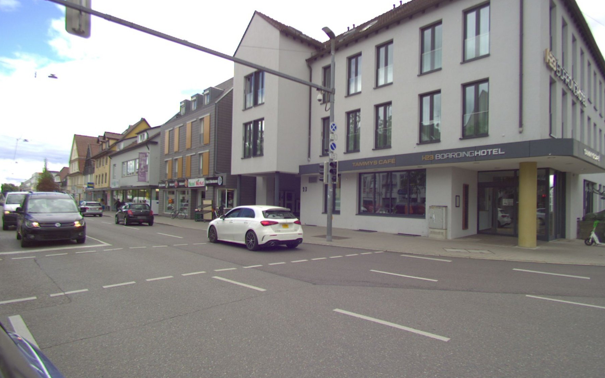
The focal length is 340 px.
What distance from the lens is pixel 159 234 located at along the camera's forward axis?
1779 cm

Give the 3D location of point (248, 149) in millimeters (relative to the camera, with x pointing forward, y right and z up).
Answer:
(23269, -3717, 2662)

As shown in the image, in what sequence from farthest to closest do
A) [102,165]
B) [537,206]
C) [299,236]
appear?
1. [102,165]
2. [537,206]
3. [299,236]

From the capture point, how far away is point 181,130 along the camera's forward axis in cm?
3072

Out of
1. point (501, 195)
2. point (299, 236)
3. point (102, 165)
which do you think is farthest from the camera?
point (102, 165)

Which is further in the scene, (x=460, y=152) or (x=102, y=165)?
(x=102, y=165)

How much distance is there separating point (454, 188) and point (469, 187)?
139cm

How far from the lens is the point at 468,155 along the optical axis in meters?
13.1

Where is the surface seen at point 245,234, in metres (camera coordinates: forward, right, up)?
(10.83, -1.84, -1.42)

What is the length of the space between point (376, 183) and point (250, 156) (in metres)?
8.93

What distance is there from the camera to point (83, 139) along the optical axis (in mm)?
73760

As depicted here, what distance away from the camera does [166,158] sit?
33230 mm

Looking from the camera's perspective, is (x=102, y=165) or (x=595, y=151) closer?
(x=595, y=151)

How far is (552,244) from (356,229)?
348 inches

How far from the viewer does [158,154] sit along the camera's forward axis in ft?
125

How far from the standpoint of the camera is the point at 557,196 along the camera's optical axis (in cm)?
1608

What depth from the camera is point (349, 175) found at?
1915cm

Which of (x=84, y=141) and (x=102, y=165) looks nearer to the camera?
(x=102, y=165)

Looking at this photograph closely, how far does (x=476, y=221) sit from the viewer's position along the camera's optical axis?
1630cm

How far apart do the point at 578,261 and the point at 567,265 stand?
3.69ft

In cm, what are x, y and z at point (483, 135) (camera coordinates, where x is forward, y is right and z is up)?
(1395, 755, 216)

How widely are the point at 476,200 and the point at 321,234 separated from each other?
393 inches

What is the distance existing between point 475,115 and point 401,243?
6.20 meters
